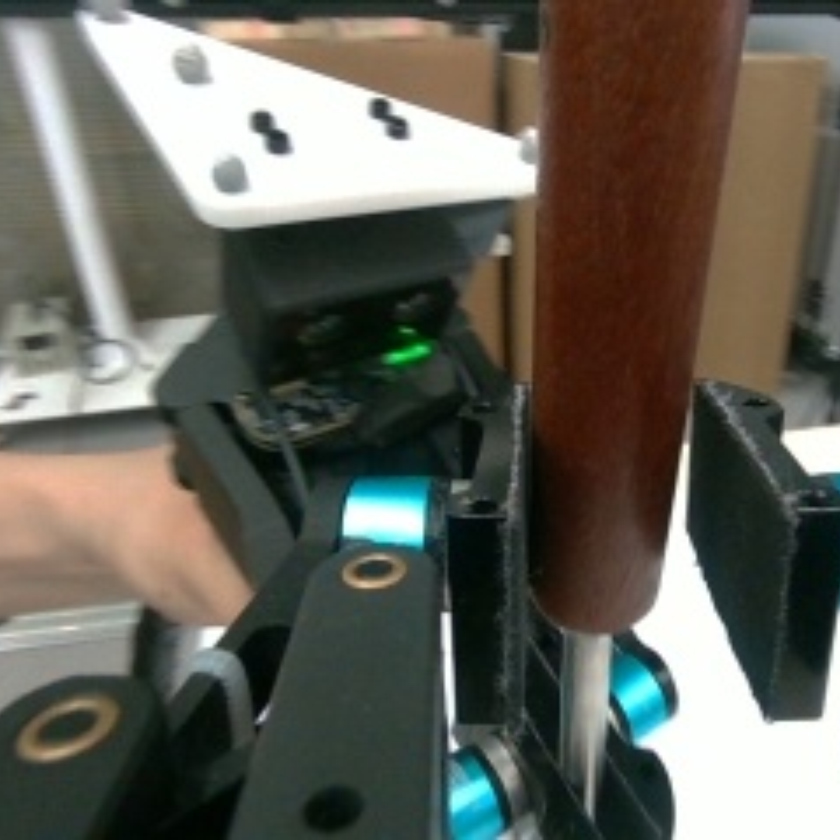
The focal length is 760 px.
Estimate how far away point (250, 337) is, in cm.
14.1
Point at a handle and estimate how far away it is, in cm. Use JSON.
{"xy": [635, 299], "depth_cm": 7.9}
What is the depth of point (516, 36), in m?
1.770
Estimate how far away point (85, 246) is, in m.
2.122
